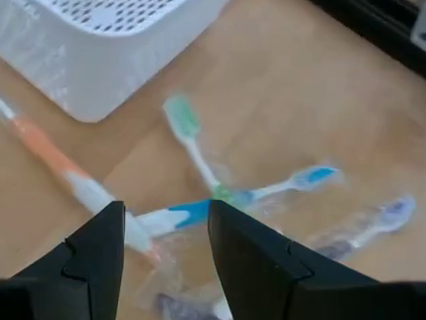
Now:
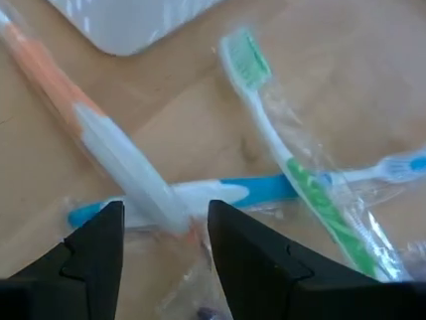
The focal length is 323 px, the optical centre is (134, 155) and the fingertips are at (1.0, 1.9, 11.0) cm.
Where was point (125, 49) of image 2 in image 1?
[95, 117]
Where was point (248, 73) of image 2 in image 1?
[185, 126]
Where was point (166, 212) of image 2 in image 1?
[134, 236]
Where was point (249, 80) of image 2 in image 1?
[187, 131]
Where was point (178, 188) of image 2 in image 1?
[140, 218]
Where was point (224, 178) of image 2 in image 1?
[172, 206]
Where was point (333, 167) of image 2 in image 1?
[254, 186]
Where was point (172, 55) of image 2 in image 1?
[130, 115]
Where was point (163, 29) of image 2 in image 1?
[121, 99]
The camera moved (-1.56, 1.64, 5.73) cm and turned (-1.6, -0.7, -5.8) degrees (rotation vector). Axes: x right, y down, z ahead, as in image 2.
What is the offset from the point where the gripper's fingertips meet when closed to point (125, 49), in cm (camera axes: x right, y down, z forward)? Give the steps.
Same point in image 1: (95, 117)
Lens distortion: small
With the camera's turn undone = (95, 117) rotated by (1.6, 0.7, 5.8) degrees = (103, 104)
Disparity in y = 104 - 49 = 55 px
Pixels from centre = 104 - 155 = -51 px
Depth = (focal length · move down - pixels from centre · move ahead) / disparity = (323 · 1.64 - (-51) · 5.73) / 55 = (529.72 - (-292.23)) / 55 = 821.95 / 55 = 14.9 cm
Right of the camera = (x - centre x) · depth / focal length = (125 - 134) · 14.9 / 323 = -0.4 cm
Down from the camera = (y - centre y) · depth / focal length = (49 - 155) · 14.9 / 323 = -4.9 cm
Offset = (right, down, depth) - fingertips = (-0.4, -4.9, 14.9) - (1.0, 1.9, 11.0) = (-1.4, -6.8, 3.9) cm
Is that point where the fingertips would close? no
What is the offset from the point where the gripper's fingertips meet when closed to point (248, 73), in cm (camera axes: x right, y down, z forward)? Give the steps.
Same point in image 1: (185, 126)
Lens distortion: small
With the camera's turn undone = (185, 126) rotated by (1.6, 0.7, 5.8) degrees = (192, 122)
Disparity in x = 192 - 248 = -56 px
Pixels from centre = 192 - 134 = 58 px
Depth = (focal length · move right - pixels from centre · move ahead) / disparity = (323 · (-1.56) - 58 · 5.73) / (-56) = (-503.88 - 332.34) / (-56) = -836.22 / (-56) = 14.9 cm
Right of the camera = (x - centre x) · depth / focal length = (248 - 134) · 14.9 / 323 = 5.3 cm
Down from the camera = (y - centre y) · depth / focal length = (73 - 155) · 14.9 / 323 = -3.8 cm
Offset = (right, down, depth) - fingertips = (5.3, -3.8, 14.9) - (1.0, 1.9, 11.0) = (4.3, -5.7, 3.9) cm
Is that point where the fingertips would close? no
